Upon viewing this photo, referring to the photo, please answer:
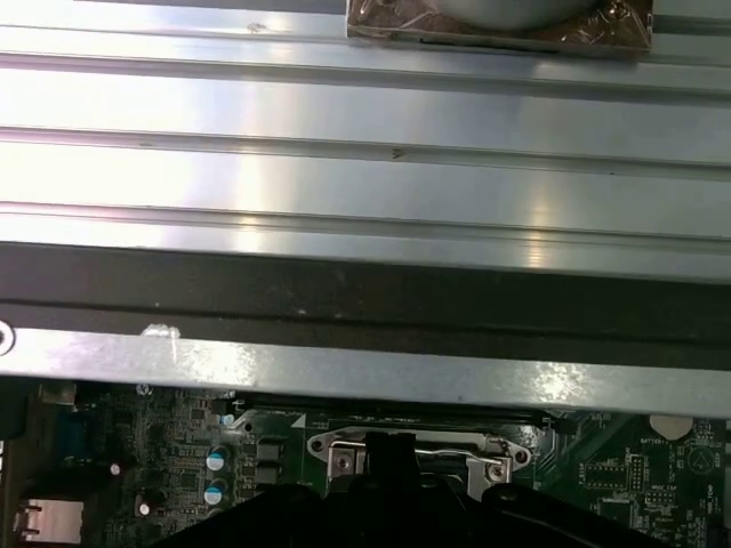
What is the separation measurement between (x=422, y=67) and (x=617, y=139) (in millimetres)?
113

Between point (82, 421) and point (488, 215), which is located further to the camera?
point (488, 215)

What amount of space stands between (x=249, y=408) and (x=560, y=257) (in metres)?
0.17

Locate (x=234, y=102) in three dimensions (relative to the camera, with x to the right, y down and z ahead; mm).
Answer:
(-68, -95, 241)

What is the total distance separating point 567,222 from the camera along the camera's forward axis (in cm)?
24.2

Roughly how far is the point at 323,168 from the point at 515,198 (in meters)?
0.10

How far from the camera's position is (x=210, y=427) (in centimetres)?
20.8

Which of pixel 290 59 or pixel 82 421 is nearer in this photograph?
pixel 82 421

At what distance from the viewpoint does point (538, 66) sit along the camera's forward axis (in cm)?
24.4

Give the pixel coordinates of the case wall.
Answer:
(343, 364)

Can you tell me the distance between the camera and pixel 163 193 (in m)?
0.24

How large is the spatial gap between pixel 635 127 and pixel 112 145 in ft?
0.93

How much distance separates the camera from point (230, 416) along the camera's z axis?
0.655 feet

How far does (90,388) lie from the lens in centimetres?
19.7

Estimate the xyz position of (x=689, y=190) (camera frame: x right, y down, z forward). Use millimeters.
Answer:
(177, -48, 243)

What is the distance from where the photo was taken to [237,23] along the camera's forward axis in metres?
0.24

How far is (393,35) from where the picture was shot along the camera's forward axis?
23.9cm

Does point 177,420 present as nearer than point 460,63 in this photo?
Yes
